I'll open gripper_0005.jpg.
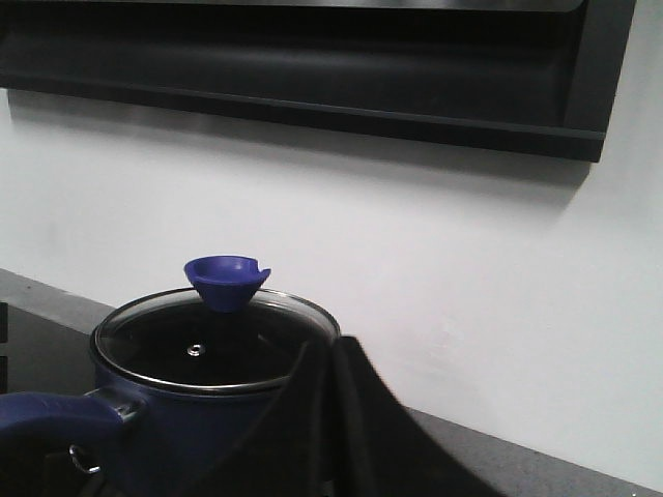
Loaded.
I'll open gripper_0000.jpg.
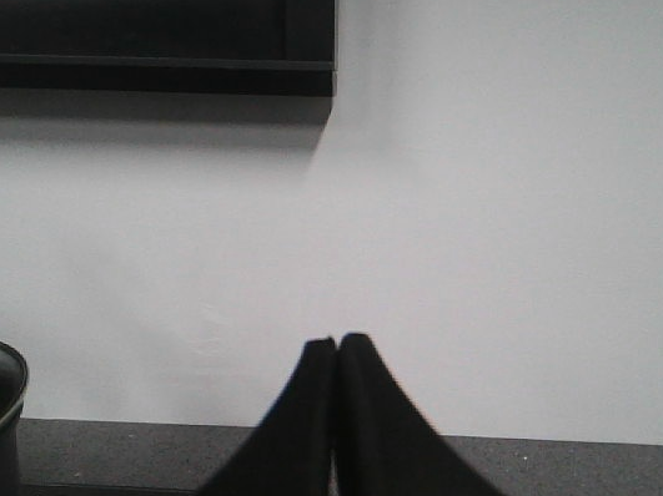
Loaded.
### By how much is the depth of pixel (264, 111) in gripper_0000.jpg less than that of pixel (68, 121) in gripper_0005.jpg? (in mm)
246 millimetres

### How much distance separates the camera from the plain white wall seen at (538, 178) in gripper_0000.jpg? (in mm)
528 millimetres

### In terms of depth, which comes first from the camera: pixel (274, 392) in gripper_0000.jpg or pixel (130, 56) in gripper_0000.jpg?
pixel (130, 56) in gripper_0000.jpg

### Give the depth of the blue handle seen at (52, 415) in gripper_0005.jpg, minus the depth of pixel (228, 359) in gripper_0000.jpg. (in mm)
-331 millimetres

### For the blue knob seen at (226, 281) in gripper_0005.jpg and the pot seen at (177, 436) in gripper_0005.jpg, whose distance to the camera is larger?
the blue knob

